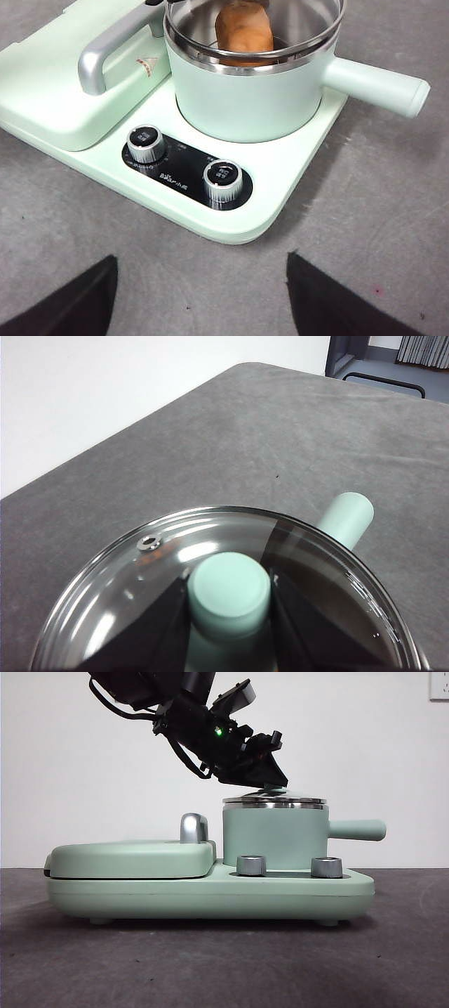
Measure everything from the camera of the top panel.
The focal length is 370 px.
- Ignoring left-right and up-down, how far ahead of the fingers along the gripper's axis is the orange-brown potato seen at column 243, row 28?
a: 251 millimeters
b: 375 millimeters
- a
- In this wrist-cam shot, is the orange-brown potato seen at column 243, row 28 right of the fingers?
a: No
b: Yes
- b
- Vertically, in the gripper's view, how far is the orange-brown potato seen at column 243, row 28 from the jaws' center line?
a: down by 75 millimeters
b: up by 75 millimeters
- b
